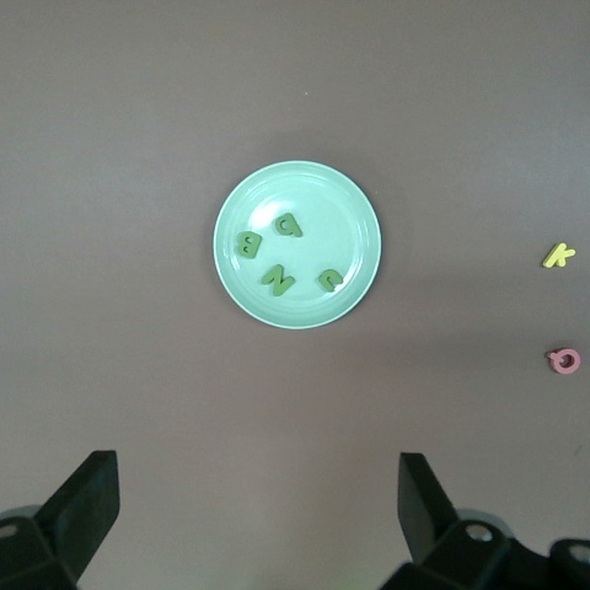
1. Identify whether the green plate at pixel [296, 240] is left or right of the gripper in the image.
right
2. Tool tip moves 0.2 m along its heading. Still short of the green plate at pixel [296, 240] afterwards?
yes
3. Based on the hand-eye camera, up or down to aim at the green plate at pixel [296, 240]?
up
